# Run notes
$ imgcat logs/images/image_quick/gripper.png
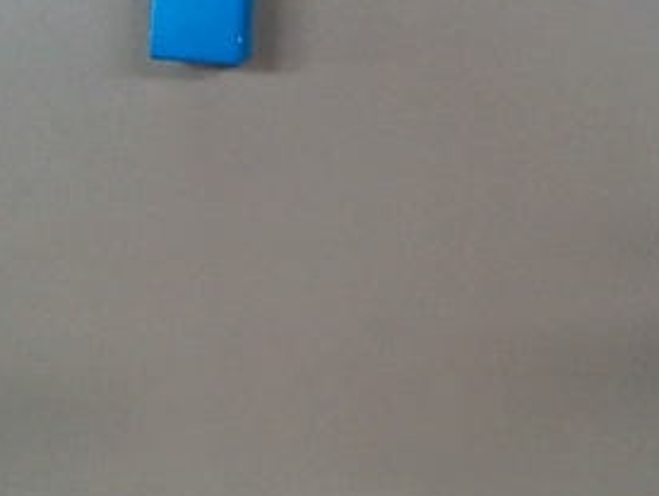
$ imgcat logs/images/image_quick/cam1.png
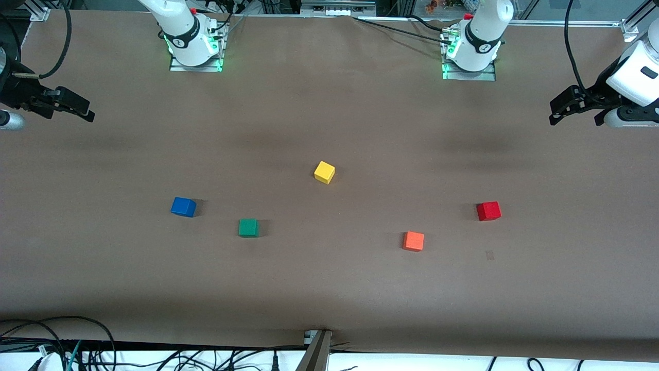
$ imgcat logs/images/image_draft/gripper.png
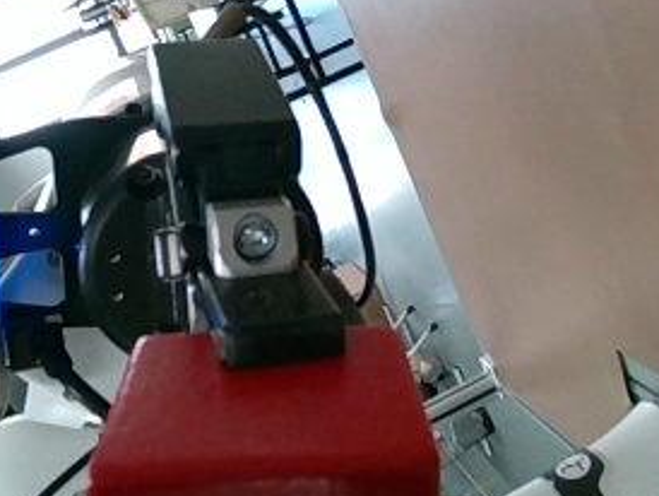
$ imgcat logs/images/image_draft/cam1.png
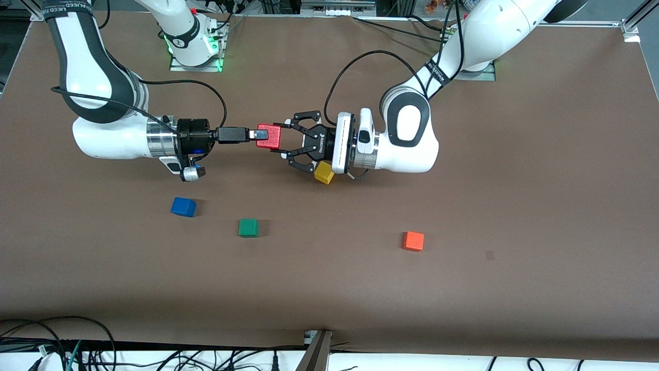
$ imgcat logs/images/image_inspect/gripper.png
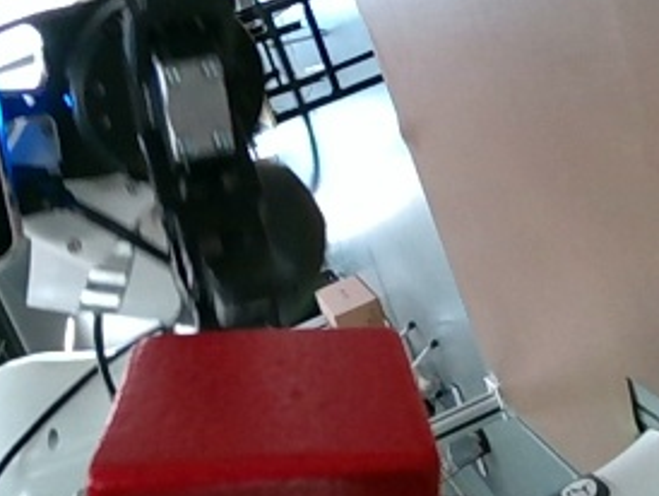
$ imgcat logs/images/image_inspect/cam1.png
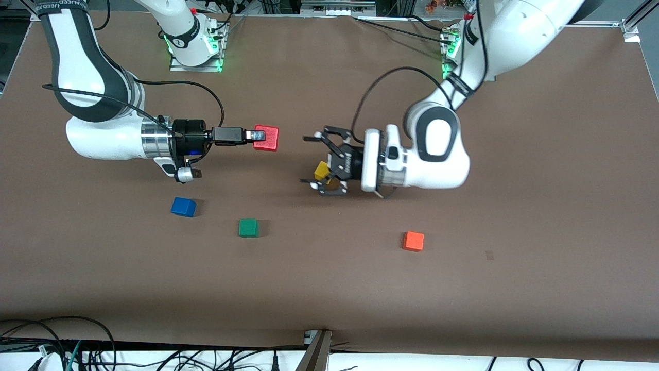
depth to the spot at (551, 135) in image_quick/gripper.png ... 541 millimeters
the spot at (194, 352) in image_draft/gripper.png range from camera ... 165 millimeters
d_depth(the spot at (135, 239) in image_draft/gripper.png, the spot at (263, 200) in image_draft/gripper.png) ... 122 millimeters
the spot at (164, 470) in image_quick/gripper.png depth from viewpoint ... 607 millimeters
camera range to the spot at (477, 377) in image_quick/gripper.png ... 578 millimeters
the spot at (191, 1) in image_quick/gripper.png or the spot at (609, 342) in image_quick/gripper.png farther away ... The spot at (609, 342) in image_quick/gripper.png
